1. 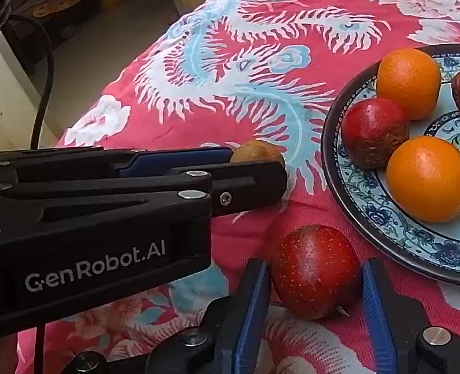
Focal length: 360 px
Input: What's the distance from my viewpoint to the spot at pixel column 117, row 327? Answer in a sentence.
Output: Judging by eye, the spot at pixel column 117, row 327 is 15.3 centimeters from the camera.
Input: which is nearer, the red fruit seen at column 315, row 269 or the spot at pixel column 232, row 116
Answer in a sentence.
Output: The red fruit seen at column 315, row 269 and the spot at pixel column 232, row 116 differ in depth, and the closer of them is the red fruit seen at column 315, row 269.
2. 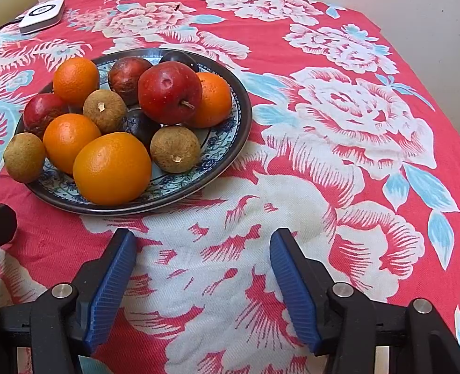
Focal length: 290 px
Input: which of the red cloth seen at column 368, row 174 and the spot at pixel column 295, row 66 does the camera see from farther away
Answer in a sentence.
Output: Seen from the camera, of the red cloth seen at column 368, row 174 and the spot at pixel column 295, row 66 the further one is the spot at pixel column 295, row 66.
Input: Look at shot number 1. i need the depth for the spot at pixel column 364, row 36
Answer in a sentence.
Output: The spot at pixel column 364, row 36 appears at a camera distance of 22.6 centimeters.
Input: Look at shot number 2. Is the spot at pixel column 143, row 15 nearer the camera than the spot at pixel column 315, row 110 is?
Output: no
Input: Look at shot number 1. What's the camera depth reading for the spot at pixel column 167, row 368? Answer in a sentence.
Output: Seen from the camera, the spot at pixel column 167, row 368 lies at a depth of 7.2 centimeters.
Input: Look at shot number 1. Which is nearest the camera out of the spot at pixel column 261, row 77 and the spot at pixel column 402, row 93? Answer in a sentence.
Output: Between the spot at pixel column 261, row 77 and the spot at pixel column 402, row 93, the lens is nearest to the spot at pixel column 402, row 93.
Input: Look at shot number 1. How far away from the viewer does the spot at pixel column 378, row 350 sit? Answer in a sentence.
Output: Relative to the camera, the spot at pixel column 378, row 350 sits at a depth of 8.2 centimeters.
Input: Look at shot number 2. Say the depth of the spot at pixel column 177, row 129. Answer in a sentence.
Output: Looking through the camera, the spot at pixel column 177, row 129 is about 13.5 centimeters away.
